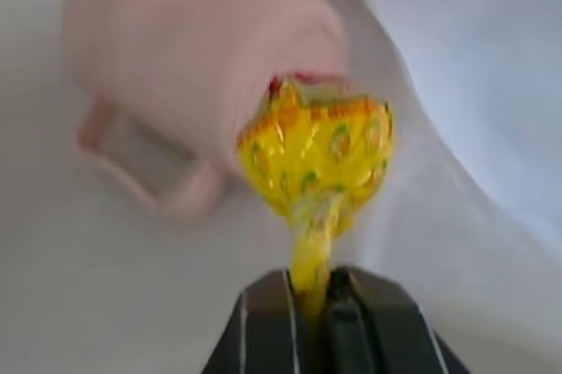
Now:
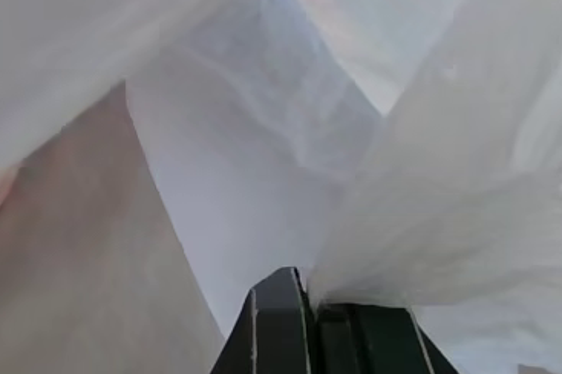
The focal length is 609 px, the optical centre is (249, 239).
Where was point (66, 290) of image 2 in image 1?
hidden
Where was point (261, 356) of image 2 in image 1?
on the gripper
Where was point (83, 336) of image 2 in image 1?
hidden
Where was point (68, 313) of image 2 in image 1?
hidden
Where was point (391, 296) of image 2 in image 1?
moved
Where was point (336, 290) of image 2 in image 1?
moved
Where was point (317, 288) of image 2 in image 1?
moved
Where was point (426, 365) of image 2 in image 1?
on the gripper
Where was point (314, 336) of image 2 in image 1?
on the gripper
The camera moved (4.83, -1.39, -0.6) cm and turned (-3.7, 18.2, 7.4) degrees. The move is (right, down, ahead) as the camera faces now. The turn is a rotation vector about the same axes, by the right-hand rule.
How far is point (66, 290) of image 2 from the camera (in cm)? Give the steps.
Same point in image 1: hidden, so can't triangulate
Depth ≈ 22.1 cm
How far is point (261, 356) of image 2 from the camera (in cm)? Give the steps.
Same point in image 1: it moves with the camera, so can't triangulate
Depth ≈ 6.8 cm
